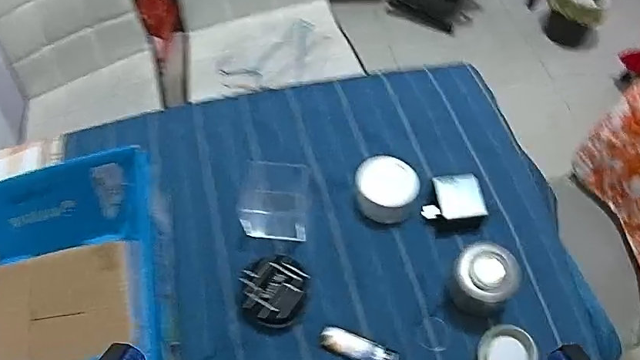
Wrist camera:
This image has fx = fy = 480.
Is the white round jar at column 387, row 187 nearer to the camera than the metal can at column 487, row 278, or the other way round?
The metal can.
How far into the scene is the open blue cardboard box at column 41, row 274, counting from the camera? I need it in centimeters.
Roughly 51.2 cm.
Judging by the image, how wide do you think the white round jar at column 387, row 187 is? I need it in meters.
Roughly 0.076 m.
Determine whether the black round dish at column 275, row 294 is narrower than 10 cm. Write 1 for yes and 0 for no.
1
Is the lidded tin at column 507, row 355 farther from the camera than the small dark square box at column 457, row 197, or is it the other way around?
The small dark square box.
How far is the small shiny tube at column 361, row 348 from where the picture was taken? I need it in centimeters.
Roughly 47.0 cm.
